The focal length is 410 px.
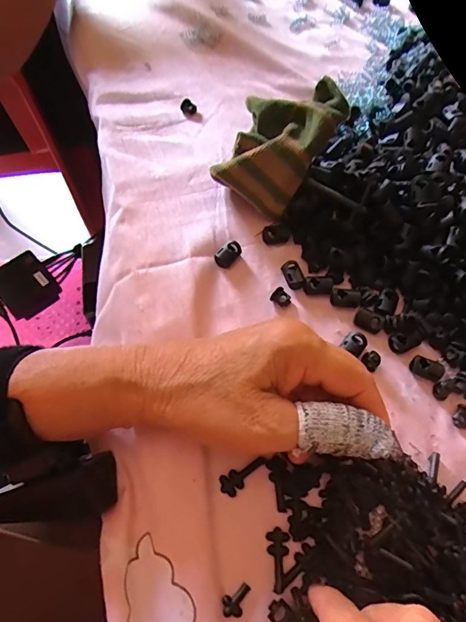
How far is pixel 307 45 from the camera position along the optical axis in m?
0.444

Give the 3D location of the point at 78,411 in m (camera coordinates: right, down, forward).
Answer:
(-0.079, 0.051, 0.211)

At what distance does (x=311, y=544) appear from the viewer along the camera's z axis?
0.227 metres

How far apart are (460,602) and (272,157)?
11.35 inches

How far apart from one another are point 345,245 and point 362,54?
0.858ft

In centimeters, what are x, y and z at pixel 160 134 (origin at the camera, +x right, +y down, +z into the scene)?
(-6.5, -15.8, 37.1)

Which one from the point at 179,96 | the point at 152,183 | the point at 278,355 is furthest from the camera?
the point at 179,96

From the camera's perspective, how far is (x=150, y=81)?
40.3cm

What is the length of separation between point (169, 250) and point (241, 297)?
2.58 inches

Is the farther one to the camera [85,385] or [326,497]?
[326,497]

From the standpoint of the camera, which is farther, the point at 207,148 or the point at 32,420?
the point at 207,148

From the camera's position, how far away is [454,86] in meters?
0.379

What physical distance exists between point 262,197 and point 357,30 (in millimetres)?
292

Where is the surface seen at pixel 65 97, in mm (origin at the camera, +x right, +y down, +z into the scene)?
(-220, -279, 542)

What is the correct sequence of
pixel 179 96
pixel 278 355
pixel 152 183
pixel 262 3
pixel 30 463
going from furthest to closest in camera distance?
pixel 262 3
pixel 179 96
pixel 152 183
pixel 30 463
pixel 278 355

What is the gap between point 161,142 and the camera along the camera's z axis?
0.366 metres

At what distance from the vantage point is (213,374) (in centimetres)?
20.4

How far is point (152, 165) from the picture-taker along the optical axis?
353 millimetres

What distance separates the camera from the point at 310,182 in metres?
0.322

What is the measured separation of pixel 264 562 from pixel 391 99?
0.385 m

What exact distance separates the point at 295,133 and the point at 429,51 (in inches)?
8.88

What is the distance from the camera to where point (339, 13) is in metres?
0.475
